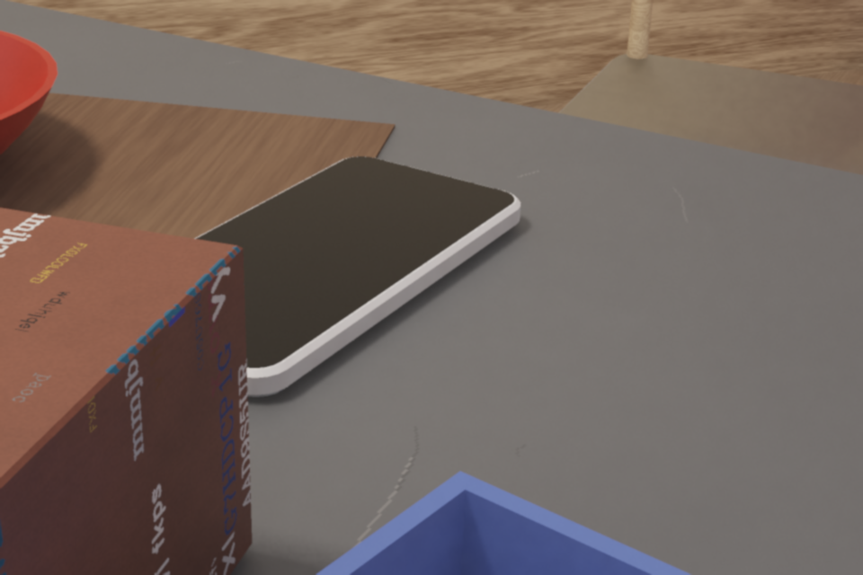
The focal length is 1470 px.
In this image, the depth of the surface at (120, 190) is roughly 48.8 centimeters.
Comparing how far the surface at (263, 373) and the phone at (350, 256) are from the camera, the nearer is the surface at (263, 373).
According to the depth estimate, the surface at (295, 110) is 56.7 centimeters from the camera.
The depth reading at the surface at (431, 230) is 44.7 centimeters.
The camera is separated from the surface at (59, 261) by 27.5 centimeters.
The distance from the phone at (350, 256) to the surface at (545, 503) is 12.0 centimeters.
